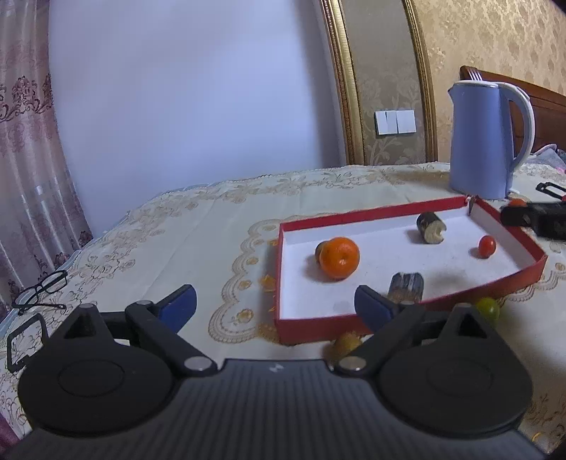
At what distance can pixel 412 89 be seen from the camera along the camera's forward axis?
0.843 m

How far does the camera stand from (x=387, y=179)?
1.914ft

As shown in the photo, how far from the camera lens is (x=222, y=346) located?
228 mm

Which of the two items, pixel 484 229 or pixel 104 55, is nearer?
pixel 484 229

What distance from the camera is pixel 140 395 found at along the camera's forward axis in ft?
0.150

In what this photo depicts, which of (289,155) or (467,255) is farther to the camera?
(289,155)

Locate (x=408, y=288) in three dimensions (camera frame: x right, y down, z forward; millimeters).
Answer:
(117, 57, 208)

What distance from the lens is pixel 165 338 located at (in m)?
0.071

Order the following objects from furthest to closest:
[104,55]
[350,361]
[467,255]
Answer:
1. [104,55]
2. [467,255]
3. [350,361]

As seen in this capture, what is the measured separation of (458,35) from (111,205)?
5.999 feet

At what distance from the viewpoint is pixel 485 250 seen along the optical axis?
0.254m

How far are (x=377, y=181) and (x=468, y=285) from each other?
38.6 cm

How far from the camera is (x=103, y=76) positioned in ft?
2.693

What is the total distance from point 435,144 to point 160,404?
118.9cm

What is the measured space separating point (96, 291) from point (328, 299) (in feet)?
1.159

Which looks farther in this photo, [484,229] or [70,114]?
[70,114]

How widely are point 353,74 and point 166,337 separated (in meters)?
0.989

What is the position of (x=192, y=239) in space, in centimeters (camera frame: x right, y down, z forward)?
(-15.2, 2.7, 46.5)

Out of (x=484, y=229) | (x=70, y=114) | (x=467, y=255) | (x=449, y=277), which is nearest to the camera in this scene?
(x=449, y=277)

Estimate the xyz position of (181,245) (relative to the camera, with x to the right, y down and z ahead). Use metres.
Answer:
(-0.166, 0.038, 0.444)

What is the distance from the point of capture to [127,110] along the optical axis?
2.951 feet

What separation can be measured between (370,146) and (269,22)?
2.073 ft

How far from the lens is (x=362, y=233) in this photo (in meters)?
0.372
